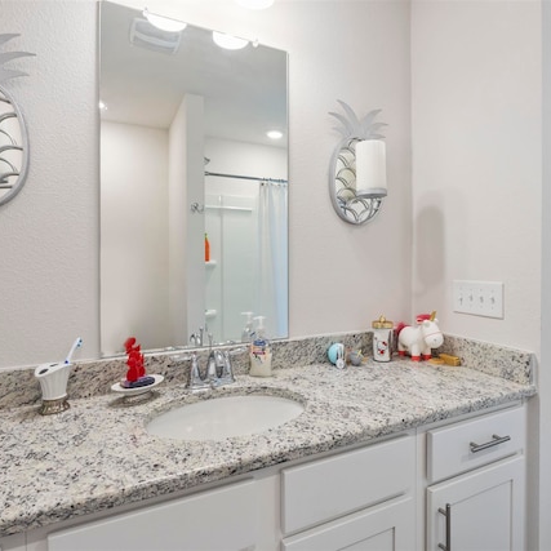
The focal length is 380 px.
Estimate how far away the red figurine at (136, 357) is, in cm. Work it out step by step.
Edge pixels: (134, 336), (135, 382)
Actual span ~ 13.1 cm
Span in the image = sqrt((135 - 134)**2 + (382 - 336)**2) = 46 px
Depth = focal length * actual span / span in the image = 380 * 13.1 / 46 = 108.2 cm
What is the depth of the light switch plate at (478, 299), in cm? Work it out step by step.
Edge pixels: (452, 299), (504, 299)
Actual span ~ 18.6 cm
Span in the image = 504 - 452 = 52 px
Depth = focal length * actual span / span in the image = 380 * 18.6 / 52 = 135.9 cm
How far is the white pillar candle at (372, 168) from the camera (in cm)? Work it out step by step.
Edge pixels: (370, 139), (370, 198)
Actual span ~ 21.6 cm
Span in the image = 198 - 139 = 59 px
Depth = focal length * actual span / span in the image = 380 * 21.6 / 59 = 139.1 cm
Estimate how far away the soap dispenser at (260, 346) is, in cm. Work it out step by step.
Edge pixels: (260, 315), (260, 377)
Actual span ~ 20.7 cm
Span in the image = 377 - 315 = 62 px
Depth = focal length * actual span / span in the image = 380 * 20.7 / 62 = 126.9 cm
